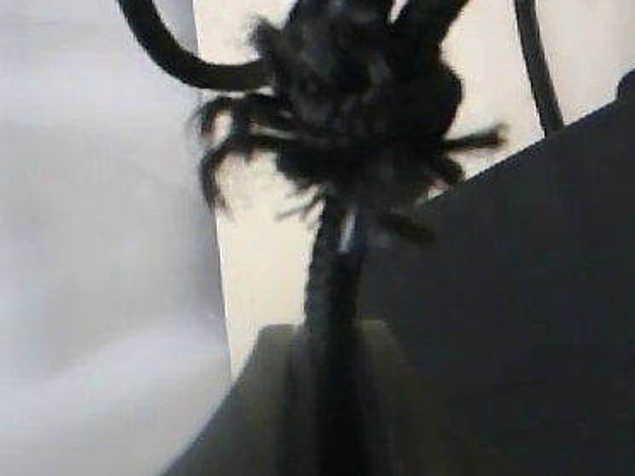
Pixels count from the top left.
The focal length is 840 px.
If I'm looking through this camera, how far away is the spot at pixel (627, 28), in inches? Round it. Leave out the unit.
10

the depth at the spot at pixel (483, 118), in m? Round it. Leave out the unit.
0.31

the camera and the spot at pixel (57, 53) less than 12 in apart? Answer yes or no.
No

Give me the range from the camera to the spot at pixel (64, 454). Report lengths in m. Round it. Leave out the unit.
0.43

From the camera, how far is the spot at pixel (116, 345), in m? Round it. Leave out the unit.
0.46

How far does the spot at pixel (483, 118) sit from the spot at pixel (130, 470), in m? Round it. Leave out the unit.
0.27

